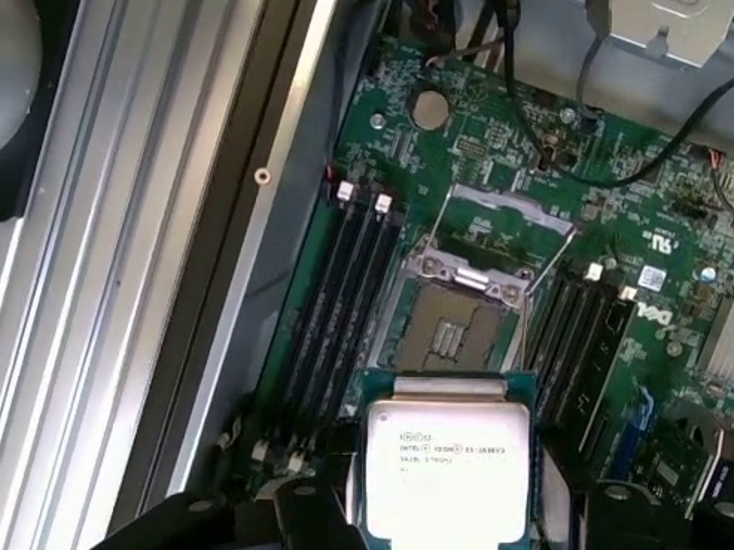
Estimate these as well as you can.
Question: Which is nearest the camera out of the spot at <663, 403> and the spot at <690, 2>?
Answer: The spot at <690, 2> is closer to the camera.

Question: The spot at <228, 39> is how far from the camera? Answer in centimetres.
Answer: About 33.4 cm from the camera.

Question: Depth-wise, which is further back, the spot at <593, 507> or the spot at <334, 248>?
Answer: The spot at <334, 248>, by depth.

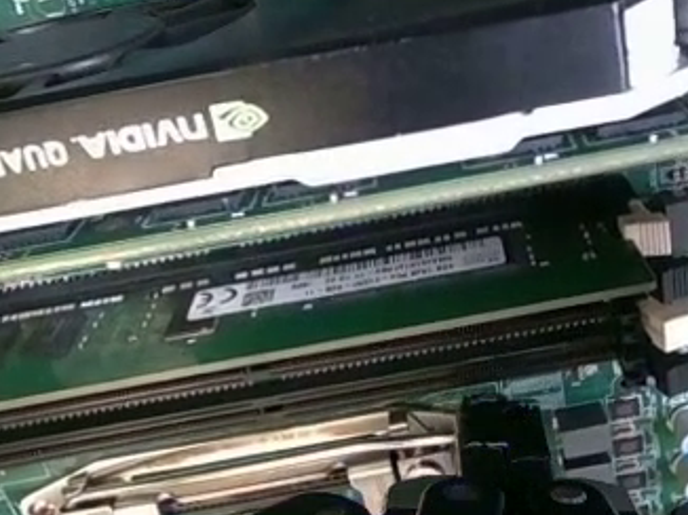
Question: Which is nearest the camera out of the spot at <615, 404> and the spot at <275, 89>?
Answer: The spot at <275, 89> is closer to the camera.

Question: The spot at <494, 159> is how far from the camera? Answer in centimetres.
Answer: About 7.3 cm from the camera.

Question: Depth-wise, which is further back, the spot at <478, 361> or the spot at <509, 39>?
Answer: The spot at <478, 361>, by depth.

